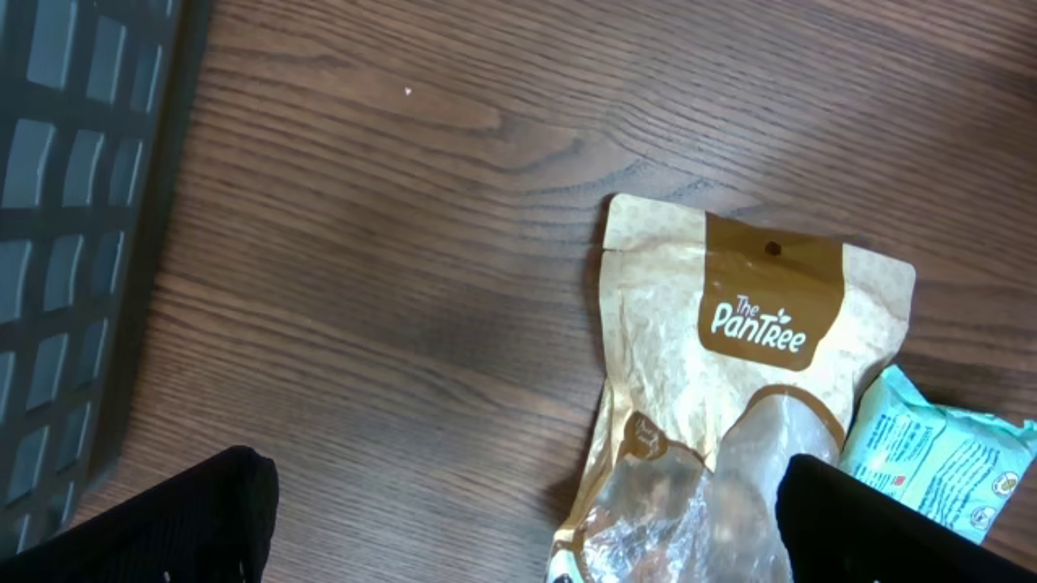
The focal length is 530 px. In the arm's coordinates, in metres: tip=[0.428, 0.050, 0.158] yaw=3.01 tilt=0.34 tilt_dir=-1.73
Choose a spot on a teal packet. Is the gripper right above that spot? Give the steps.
Teal packet: at (942, 455)
Where the gripper would land: (514, 323)
Offset right in the image ≈ 0.197 m
Offset up in the image ≈ -0.055 m
Image right, in the arm's axes = (cos(yaw), sin(yaw)) = (cos(3.01), sin(3.01)) = (-0.991, 0.131)
Image up, in the arm's axes = (-sin(yaw), cos(yaw)) = (-0.131, -0.991)
Move = offset right × image right + offset up × image up = 0.197 × (-0.991, 0.131) + (-0.055) × (-0.131, -0.991) = (-0.188, 0.080) m
Goal = tip + move = (0.428, 0.050) + (-0.188, 0.080) = (0.240, 0.130) m
Distance to move = √((-0.188)² + 0.080²) = 0.204 m
Lined up (within 0.02 m)? 0.204 ≥ 0.02, so no
